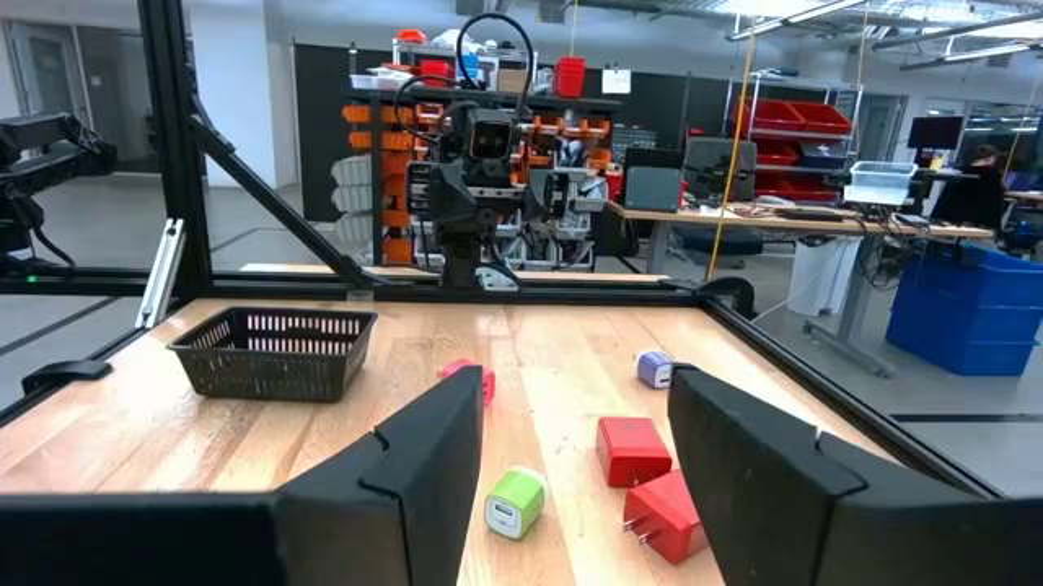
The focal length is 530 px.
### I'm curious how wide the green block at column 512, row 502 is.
1.7 in or so.

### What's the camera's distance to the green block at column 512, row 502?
It's roughly 12.8 in from the lens.

